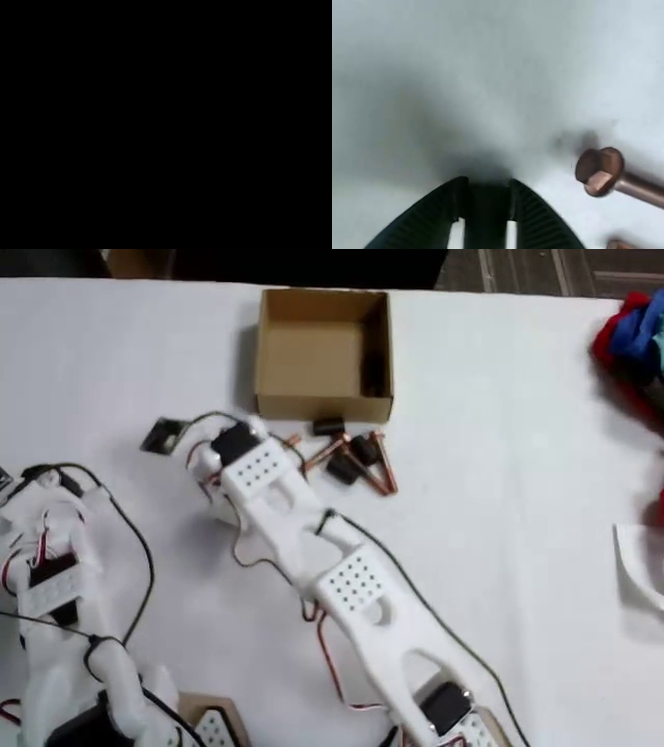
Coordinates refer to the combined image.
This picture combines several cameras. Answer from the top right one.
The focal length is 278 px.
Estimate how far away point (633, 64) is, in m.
0.116
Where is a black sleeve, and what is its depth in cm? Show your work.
Position in the image: (484, 237)
Endpoints: (465, 227), (506, 232)
Size in the image = √((506 − 465)² + (232 − 227)²) = 41 px
Actual size ≈ 1.9 cm
Depth = focal length × actual size / size in the image = 278 × 1.9 / 41 = 12.9 cm
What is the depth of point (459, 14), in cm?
10.9
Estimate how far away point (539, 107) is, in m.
0.123
